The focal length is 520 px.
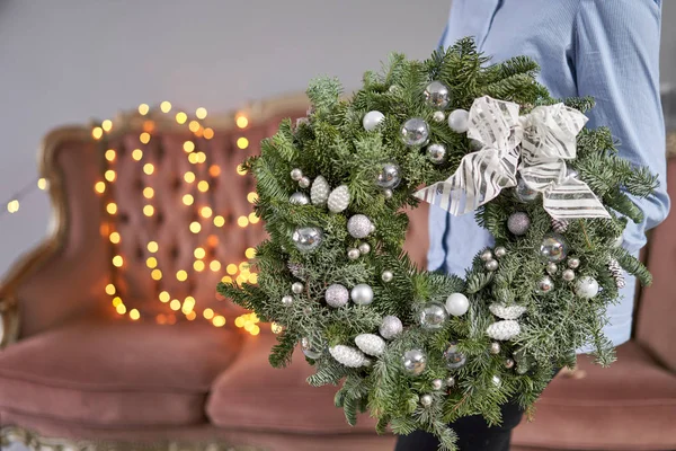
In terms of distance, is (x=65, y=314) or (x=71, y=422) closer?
(x=71, y=422)

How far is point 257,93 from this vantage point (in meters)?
2.17

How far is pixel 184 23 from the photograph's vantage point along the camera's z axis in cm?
216

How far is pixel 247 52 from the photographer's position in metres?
2.16

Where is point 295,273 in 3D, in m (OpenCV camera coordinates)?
(-0.05, 0.06, 0.66)

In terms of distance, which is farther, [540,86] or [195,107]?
[195,107]

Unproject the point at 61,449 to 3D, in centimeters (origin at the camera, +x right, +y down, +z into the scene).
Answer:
(-87, 70, 162)

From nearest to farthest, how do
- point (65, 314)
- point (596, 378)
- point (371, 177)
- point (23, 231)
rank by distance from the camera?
point (371, 177) < point (596, 378) < point (65, 314) < point (23, 231)

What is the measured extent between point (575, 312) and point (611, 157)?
20 centimetres

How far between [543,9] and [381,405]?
58 centimetres

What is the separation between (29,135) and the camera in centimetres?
231

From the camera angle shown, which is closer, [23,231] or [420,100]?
[420,100]

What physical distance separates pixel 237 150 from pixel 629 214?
1.60m

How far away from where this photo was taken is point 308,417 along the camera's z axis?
1417mm

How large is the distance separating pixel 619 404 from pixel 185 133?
1732 mm

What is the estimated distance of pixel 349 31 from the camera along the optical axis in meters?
2.10

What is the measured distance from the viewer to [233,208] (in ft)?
6.68

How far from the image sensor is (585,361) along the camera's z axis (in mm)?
1528

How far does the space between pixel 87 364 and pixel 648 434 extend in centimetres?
157

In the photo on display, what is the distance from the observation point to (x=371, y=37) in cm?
210

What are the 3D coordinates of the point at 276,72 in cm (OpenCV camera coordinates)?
(-26, -64, 215)

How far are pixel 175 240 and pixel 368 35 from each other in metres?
1.14

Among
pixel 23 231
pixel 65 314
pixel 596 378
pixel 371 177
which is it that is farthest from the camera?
pixel 23 231
